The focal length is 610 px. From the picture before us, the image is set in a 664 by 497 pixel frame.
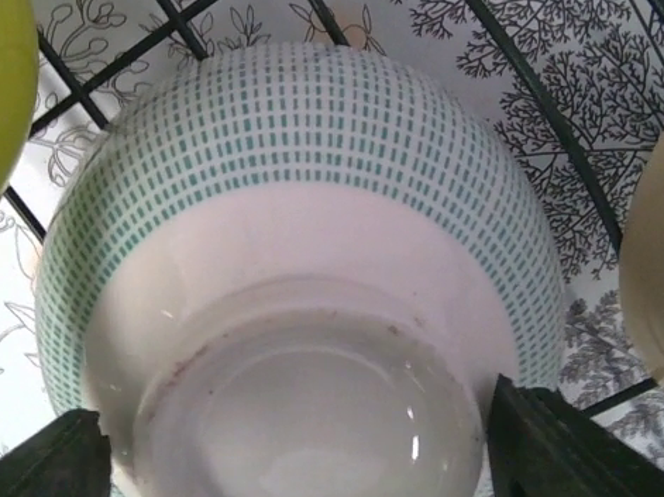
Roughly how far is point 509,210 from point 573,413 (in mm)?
38

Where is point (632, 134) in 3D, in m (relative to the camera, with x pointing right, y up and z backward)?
(0.074, 0.029, -0.156)

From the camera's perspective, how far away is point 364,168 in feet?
0.314

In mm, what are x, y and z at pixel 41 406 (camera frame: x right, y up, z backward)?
(-90, -49, -181)

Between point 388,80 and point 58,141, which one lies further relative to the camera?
point 58,141

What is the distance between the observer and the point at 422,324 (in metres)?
0.089

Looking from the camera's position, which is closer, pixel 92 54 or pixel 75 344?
pixel 75 344

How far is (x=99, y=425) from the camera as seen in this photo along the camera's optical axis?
9.2cm

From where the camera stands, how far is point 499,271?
0.349 ft

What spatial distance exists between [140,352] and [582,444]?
0.062 metres

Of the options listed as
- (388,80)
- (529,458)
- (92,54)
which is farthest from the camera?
(92,54)

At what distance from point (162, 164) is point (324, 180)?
2.7cm

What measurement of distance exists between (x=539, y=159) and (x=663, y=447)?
0.324 ft

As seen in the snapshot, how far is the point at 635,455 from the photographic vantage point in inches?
2.79

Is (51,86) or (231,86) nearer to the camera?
(231,86)

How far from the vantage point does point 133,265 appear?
0.094 m

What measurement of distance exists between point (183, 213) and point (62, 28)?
8.2cm

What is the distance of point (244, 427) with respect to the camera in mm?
86

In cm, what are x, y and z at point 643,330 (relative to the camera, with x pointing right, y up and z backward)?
(6.5, -1.7, -13.2)

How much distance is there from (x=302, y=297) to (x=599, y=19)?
10.9 centimetres

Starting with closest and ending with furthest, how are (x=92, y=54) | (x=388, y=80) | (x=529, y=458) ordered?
(x=529, y=458), (x=388, y=80), (x=92, y=54)

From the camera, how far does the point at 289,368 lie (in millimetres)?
84

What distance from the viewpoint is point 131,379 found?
0.092 metres
